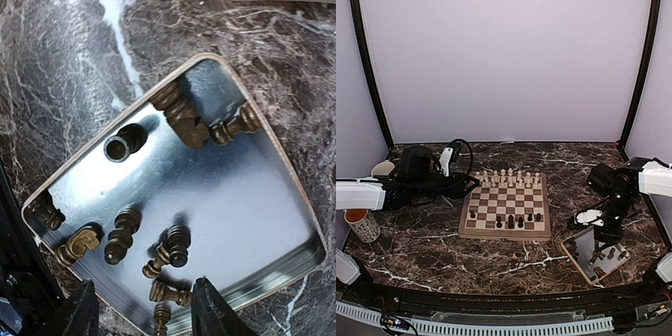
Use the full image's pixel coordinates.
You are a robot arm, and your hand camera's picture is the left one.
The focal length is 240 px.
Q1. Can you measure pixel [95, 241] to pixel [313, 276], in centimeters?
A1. about 18.3 cm

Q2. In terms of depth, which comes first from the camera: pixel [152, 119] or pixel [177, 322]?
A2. pixel [152, 119]

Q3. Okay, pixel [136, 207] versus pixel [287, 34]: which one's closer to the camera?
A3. pixel [287, 34]

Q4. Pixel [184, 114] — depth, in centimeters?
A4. about 11.7 cm

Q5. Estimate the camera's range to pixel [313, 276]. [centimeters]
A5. about 16.9 cm

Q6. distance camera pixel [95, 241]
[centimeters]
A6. about 15.6 cm

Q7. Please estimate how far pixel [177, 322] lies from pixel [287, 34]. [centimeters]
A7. about 23.5 cm

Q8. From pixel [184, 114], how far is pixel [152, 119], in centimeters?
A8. about 2.4 cm

